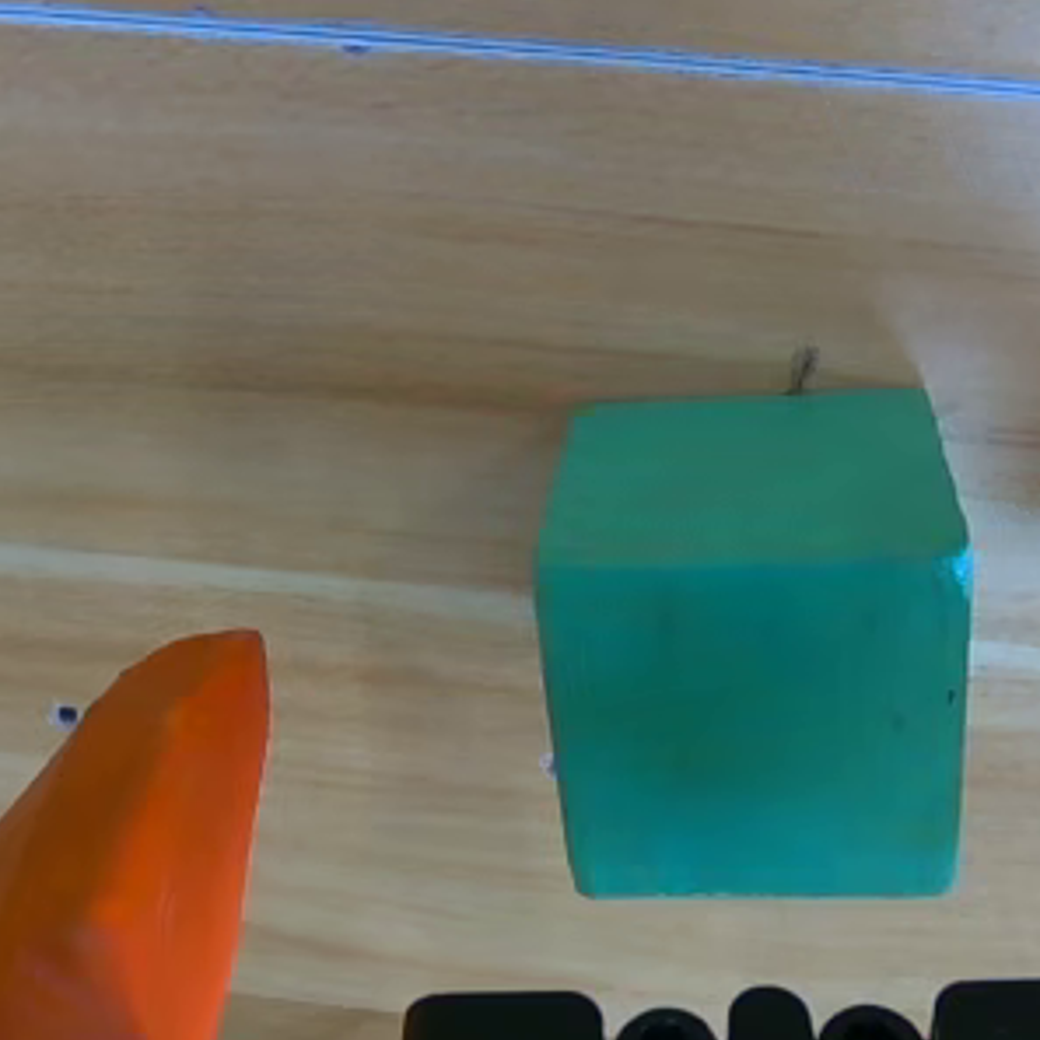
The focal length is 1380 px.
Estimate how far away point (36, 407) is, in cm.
16.9
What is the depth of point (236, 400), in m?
0.166
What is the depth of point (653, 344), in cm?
15.7
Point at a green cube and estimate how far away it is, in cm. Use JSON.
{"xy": [758, 642], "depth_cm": 12.8}
